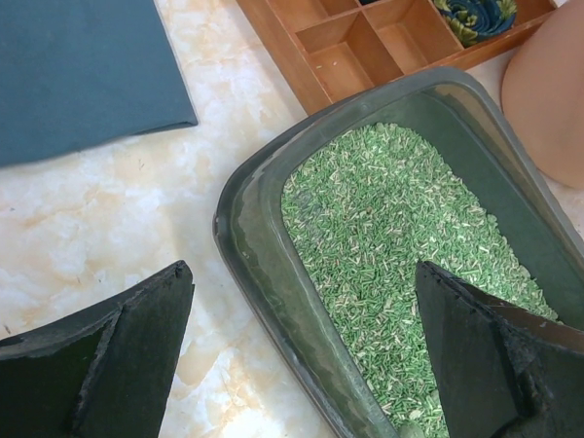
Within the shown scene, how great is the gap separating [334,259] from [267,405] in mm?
132

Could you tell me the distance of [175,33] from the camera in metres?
0.378

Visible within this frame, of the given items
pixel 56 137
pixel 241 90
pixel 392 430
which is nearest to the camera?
pixel 392 430

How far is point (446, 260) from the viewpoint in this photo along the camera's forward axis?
32.3 centimetres

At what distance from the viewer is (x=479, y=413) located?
0.092m

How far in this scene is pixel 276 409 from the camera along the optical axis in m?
0.304

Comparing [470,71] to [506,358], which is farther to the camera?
[470,71]

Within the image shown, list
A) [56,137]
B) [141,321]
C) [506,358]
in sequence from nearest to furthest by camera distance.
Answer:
[506,358], [141,321], [56,137]

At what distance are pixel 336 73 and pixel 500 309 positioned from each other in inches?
13.99

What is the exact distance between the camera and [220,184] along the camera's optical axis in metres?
0.345

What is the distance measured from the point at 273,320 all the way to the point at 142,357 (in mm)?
160

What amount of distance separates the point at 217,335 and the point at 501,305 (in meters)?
0.253

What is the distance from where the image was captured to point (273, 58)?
392 millimetres

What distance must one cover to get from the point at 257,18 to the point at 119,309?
0.365 meters

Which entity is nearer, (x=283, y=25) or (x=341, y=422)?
(x=341, y=422)

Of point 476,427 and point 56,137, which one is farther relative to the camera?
point 56,137

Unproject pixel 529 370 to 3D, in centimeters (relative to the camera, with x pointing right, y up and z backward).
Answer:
(4.6, -2.9, -7.1)

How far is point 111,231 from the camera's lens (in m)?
0.314

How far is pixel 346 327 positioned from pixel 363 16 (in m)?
0.299

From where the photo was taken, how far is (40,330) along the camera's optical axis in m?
0.086

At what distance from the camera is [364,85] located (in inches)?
15.98

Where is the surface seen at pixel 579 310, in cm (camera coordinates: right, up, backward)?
(26.4, -8.4, -33.8)

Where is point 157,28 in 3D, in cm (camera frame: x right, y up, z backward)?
(-12.8, 18.0, -36.2)
